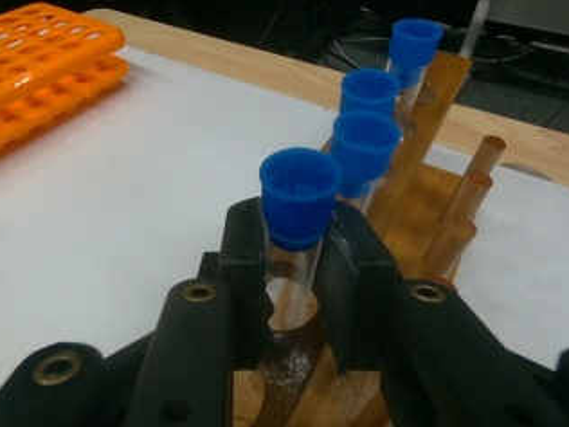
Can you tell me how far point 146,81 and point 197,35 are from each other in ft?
0.484

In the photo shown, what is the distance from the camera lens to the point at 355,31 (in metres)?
1.879

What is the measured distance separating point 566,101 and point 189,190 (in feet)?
5.603

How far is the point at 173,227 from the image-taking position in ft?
0.762

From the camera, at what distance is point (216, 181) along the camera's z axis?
0.261 meters

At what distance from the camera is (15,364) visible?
0.172 metres

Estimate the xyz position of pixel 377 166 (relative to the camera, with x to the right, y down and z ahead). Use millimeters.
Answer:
(19, -10, 82)

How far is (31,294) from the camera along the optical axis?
0.197 metres

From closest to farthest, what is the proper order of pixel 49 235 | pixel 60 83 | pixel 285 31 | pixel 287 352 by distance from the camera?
pixel 287 352 < pixel 49 235 < pixel 60 83 < pixel 285 31

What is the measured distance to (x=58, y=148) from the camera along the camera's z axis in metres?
0.279

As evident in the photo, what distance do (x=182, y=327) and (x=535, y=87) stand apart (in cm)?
186.1

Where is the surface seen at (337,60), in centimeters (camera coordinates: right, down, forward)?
(22.2, -65.2, 168.5)

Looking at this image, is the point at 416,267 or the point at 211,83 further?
the point at 211,83

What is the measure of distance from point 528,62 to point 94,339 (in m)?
1.992

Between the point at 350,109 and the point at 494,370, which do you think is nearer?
the point at 494,370

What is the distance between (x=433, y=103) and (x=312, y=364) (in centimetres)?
13.6

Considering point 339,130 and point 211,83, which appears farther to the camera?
point 211,83

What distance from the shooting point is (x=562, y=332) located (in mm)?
198

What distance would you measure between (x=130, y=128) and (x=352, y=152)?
262 millimetres

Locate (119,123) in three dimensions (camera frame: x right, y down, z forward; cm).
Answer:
(-13.2, -7.2, 30.2)

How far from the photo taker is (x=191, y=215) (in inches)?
9.43

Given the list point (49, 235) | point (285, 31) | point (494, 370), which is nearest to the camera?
point (494, 370)

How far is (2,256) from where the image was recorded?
8.37 inches
